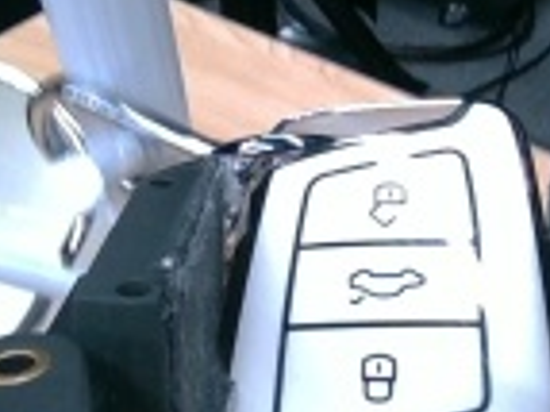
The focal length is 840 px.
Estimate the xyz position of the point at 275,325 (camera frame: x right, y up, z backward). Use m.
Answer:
(0.000, -0.014, -0.099)

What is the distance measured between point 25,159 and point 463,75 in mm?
1295

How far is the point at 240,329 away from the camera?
0.100 meters

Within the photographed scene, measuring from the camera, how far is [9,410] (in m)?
0.066

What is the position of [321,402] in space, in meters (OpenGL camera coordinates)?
(0.005, -0.022, -0.092)

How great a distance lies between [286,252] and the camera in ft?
0.347

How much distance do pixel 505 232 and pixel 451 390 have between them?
2.3 centimetres

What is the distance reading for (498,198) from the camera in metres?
0.109

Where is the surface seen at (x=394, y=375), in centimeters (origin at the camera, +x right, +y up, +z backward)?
(1.3, -1.9, -9.3)

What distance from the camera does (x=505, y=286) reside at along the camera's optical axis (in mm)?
98

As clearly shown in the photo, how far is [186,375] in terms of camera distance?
0.266ft

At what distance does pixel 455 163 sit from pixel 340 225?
0.020 meters

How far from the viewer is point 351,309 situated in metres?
0.098

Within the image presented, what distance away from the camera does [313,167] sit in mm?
117

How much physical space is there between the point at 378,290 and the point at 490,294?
0.013 m

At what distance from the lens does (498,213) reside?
0.348ft
